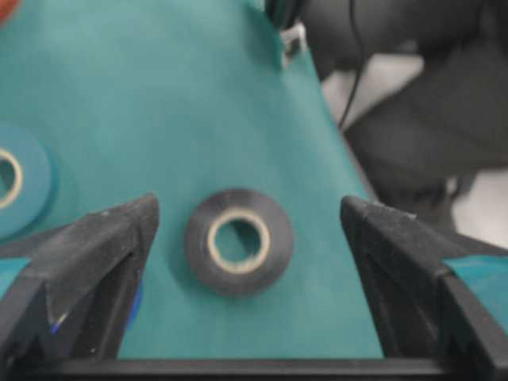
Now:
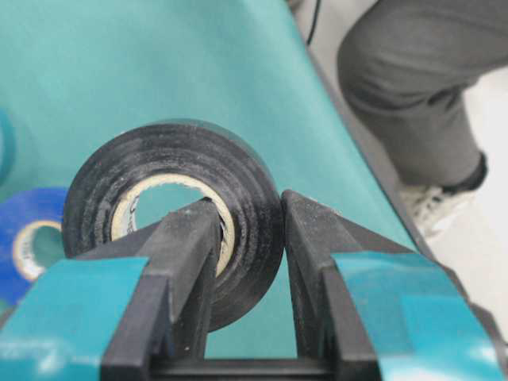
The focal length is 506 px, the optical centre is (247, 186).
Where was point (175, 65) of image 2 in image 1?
[218, 131]
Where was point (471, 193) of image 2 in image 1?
hidden
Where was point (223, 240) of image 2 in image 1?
moved
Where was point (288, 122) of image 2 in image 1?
[319, 194]
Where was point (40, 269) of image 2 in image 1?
hidden
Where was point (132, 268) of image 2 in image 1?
on the gripper
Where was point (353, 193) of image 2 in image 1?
hidden
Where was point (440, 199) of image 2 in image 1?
hidden
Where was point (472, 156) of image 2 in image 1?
hidden
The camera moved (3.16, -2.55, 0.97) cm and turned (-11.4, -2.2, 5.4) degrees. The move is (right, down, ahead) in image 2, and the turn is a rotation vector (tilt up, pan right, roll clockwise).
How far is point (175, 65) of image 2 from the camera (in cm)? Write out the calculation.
In image 1: (218, 131)
Lens distortion: small
Without the rotation = (218, 131) rotated by (11.4, 2.2, -5.4) degrees = (227, 28)
Parallax in x = 227 - 175 = 52 px
Pixels from centre = 227 - 247 = -20 px
Depth = (focal length * move right - pixels from centre * move ahead) / parallax = (506 * 3.16 - (-20) * 0.97) / 52 = (1598.96 - (-19.4)) / 52 = 1618.36 / 52 = 31.1 cm
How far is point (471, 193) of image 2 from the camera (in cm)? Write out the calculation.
In image 1: hidden, so can't triangulate
Depth: about 104.2 cm
